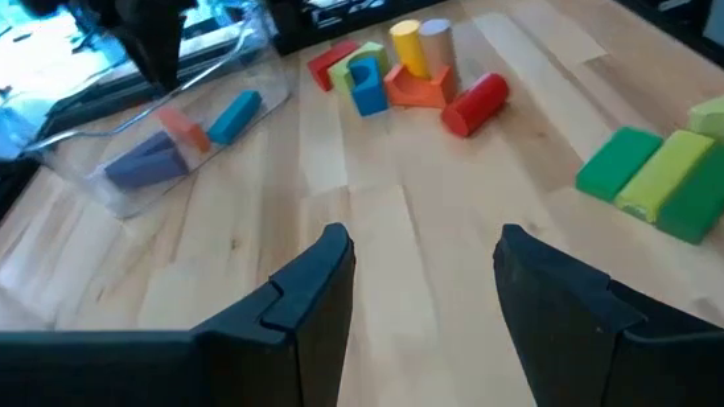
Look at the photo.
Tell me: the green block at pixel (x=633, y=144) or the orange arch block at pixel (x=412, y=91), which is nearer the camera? The green block
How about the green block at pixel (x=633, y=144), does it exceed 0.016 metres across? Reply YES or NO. YES
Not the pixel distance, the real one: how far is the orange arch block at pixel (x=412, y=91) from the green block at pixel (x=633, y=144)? Approx. 19.8 centimetres
